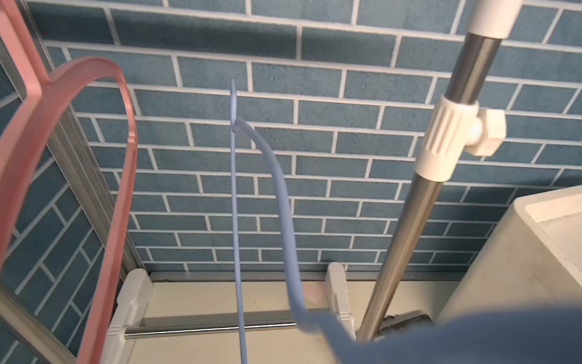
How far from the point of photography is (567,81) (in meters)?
0.382

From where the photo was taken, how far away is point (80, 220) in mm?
478

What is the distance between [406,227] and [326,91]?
0.775 feet

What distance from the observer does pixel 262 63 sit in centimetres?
39.2

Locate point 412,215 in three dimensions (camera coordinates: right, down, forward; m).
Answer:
(0.100, 0.027, 0.226)

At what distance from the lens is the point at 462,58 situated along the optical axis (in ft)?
0.542

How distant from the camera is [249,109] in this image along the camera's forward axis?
42.7cm

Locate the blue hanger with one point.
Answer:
(285, 224)

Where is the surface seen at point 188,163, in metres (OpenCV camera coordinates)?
(-0.158, -0.024, 0.477)

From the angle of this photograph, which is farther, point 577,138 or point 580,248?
point 577,138

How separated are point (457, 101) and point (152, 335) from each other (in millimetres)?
523

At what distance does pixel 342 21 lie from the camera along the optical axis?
1.190ft

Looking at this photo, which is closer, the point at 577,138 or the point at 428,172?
the point at 428,172

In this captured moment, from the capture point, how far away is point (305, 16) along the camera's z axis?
1.185ft

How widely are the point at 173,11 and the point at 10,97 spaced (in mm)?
211

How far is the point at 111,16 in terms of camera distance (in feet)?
1.218

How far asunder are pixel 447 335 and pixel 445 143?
0.157 m

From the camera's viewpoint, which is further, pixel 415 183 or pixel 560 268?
pixel 560 268
